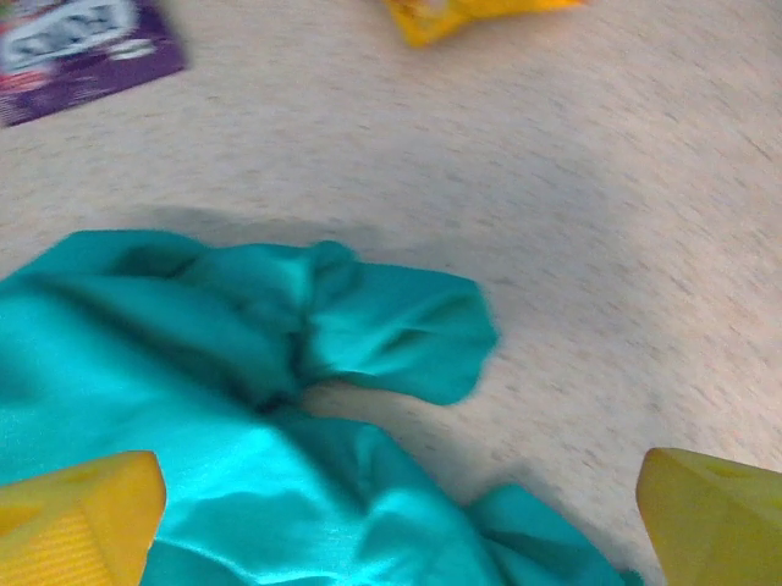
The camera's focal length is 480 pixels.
Q1. Would you say the end effector should go up or down, in its camera view, to point directly at the purple snack packet at pixel 71,54?
A1. Up, in the image.

Q2. Estimate depth: the purple snack packet at pixel 71,54. Give it in cm.
A2. I'd say 32.9 centimeters.

Q3. Estimate how far the purple snack packet at pixel 71,54 sits to the left or right of the gripper tips. Give it in cm.
A3. 22.6 centimeters left, roughly.

